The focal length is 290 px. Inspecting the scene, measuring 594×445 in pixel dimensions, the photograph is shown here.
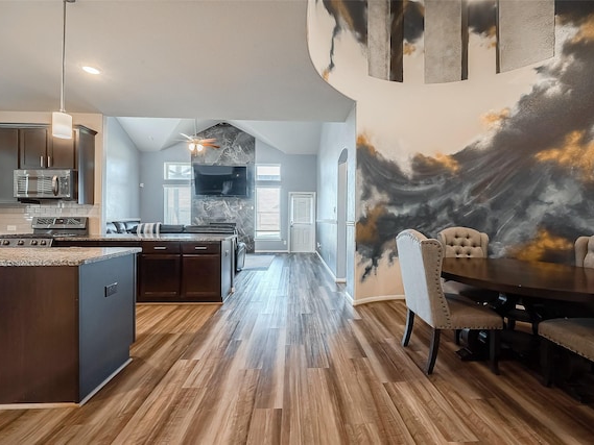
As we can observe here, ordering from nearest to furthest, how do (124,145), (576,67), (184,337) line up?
1. (184,337)
2. (576,67)
3. (124,145)

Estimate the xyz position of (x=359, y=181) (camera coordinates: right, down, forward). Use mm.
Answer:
(891, -576, 4022)

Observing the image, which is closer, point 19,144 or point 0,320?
point 0,320

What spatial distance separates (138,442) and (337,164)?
480 cm

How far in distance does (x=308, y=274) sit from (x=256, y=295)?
190cm

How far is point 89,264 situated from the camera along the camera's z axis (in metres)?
1.81

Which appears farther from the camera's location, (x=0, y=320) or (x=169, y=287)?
(x=169, y=287)

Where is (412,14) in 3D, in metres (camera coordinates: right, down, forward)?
(1.68, -3.03, 4.10)

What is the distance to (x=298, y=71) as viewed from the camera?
10.2 ft

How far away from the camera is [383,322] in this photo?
3.25 metres

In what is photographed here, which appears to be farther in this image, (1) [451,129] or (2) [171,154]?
(2) [171,154]

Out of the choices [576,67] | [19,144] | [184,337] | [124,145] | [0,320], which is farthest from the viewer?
[124,145]

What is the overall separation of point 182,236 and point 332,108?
292 cm

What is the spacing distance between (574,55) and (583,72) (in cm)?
24

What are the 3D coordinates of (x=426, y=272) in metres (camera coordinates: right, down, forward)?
(0.95, 0.37, 2.06)

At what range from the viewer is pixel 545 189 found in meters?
3.79

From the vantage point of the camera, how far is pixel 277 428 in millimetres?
1574

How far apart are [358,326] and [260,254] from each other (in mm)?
6262

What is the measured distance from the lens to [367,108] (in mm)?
3984

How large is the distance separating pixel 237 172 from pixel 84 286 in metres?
8.08

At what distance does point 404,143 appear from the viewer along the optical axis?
4107 millimetres

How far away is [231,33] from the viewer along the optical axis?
8.42 ft

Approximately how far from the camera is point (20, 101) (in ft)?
13.4
